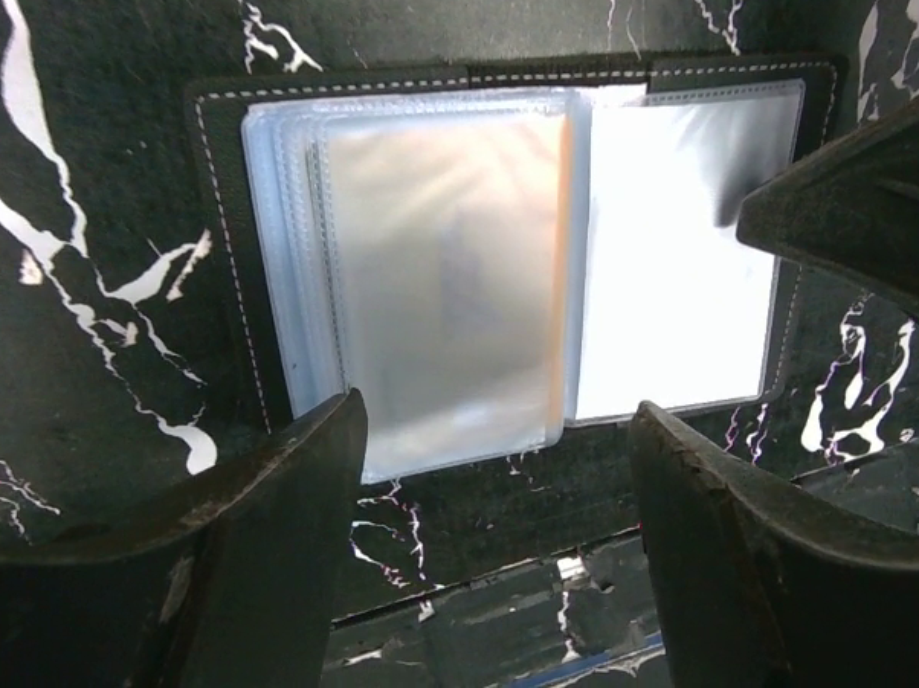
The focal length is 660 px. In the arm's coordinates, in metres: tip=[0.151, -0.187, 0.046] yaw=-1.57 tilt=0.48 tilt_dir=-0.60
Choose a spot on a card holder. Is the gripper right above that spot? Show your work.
Card holder: pixel (458, 206)
Going straight down, the gripper lands at: (465, 351)
Error right in the picture ≈ -0.001 m
Error up in the picture ≈ 0.038 m
Picture right, in the arm's axes = (cos(yaw), sin(yaw)) = (cos(-1.57), sin(-1.57)) = (0.001, -1.000)
Picture up, in the arm's axes = (-sin(yaw), cos(yaw)) = (1.000, 0.001)
Move = error right · picture right + error up · picture up = -0.001 · (0.001, -1.000) + 0.038 · (1.000, 0.001) = (0.038, 0.001) m
Target = tip + move = (0.151, -0.187) + (0.038, 0.001) = (0.189, -0.186) m
Length of the move = √(0.038² + 0.001²) = 0.038 m
Lined up (within 0.02 m)? 0.038 ≥ 0.02, so no
